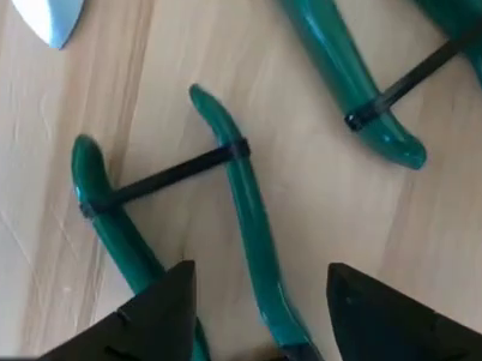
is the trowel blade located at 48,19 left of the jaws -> yes
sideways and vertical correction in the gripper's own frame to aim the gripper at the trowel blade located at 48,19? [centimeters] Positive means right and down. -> [-6.7, -7.0]
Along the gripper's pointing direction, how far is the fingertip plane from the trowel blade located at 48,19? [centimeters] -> 3.8
